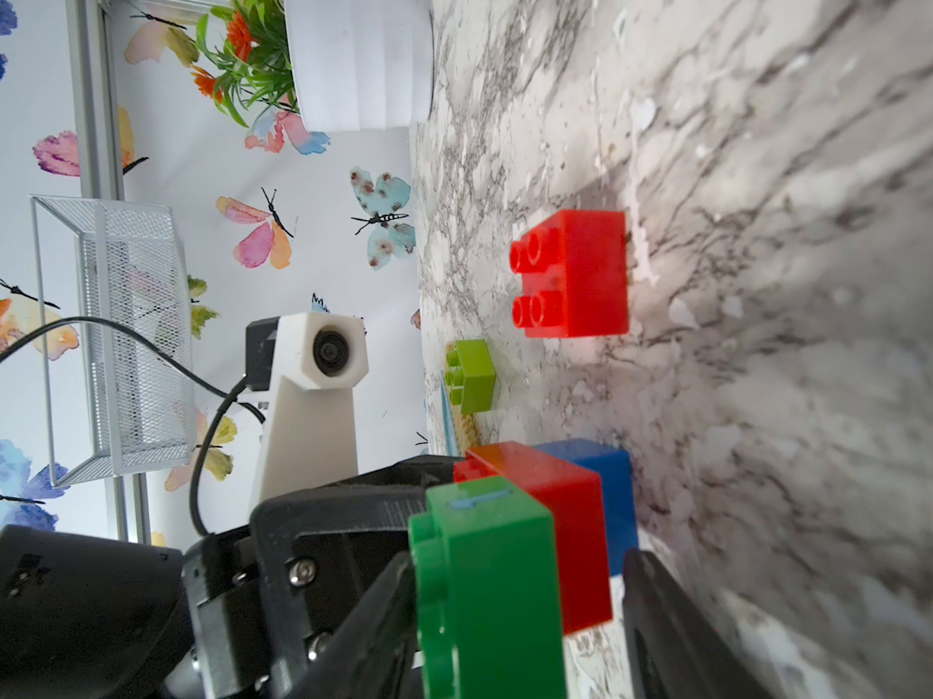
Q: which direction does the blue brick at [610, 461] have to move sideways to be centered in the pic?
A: left
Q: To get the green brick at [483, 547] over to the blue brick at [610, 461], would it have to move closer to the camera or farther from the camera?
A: farther
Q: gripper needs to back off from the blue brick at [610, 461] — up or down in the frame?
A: down
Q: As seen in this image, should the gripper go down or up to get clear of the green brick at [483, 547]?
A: down
